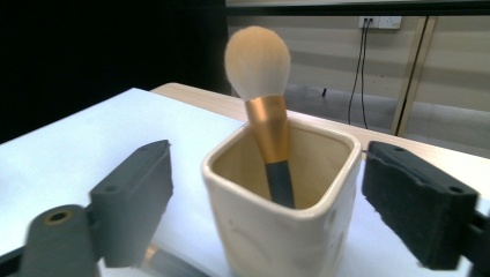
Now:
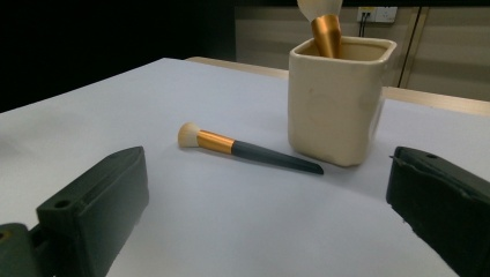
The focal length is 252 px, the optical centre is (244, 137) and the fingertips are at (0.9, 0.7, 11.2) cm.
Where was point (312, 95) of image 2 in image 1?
[233, 227]
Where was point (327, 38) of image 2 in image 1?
[266, 129]
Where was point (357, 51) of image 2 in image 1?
[311, 143]
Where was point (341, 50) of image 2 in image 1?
[288, 141]
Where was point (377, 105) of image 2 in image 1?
[327, 252]
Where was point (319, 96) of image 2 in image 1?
[242, 233]
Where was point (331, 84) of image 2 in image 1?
[253, 226]
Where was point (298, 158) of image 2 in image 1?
out of view
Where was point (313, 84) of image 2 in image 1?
[232, 217]
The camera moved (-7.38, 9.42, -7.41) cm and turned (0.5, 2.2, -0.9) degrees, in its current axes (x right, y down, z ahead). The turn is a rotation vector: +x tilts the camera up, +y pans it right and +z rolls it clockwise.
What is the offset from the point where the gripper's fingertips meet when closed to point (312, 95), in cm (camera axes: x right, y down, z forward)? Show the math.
Match in image 1: (233, 227)
Lens distortion: small
Corrected for the turn = (233, 227) rotated by (-0.5, -2.2, 0.9) degrees = (222, 229)
Disparity in y = 229 - 95 = 134 px
Pixels from centre = 229 - 137 = 92 px
Depth = (focal length · move down - pixels from centre · move ahead) / disparity = (252 · 9.42 - 92 · (-7.41)) / 134 = (2373.84 - (-681.72)) / 134 = 3055.56 / 134 = 22.8 cm
Right of the camera = (x - centre x) · depth / focal length = (312 - 244) · 22.8 / 252 = 6.2 cm
Down from the camera = (y - centre y) · depth / focal length = (95 - 137) · 22.8 / 252 = -3.8 cm
Offset = (right, down, depth) - fingertips = (6.2, -3.8, 22.8) - (0.9, 0.7, 11.2) = (5.3, -4.5, 11.6) cm
Would closing now pinch that exact spot? no
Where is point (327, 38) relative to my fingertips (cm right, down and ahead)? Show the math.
Match in image 1: (266, 129)
Lens distortion: small
Corrected for the turn = (266, 129) rotated by (-0.5, -2.2, 0.9) degrees = (256, 131)
Disparity in y = 131 - 38 = 93 px
Pixels from centre = 131 - 137 = -6 px
Depth = (focal length · move down - pixels from centre · move ahead) / disparity = (252 · 9.42 - (-6) · (-7.41)) / 93 = (2373.84 - 44.46) / 93 = 2329.38 / 93 = 25.0 cm
Right of the camera = (x - centre x) · depth / focal length = (327 - 244) · 25.0 / 252 = 8.2 cm
Down from the camera = (y - centre y) · depth / focal length = (38 - 137) · 25.0 / 252 = -9.8 cm
Offset = (right, down, depth) - fingertips = (8.2, -9.8, 25.0) - (0.9, 0.7, 11.2) = (7.3, -10.5, 13.8) cm
Would closing now pinch that exact spot? no
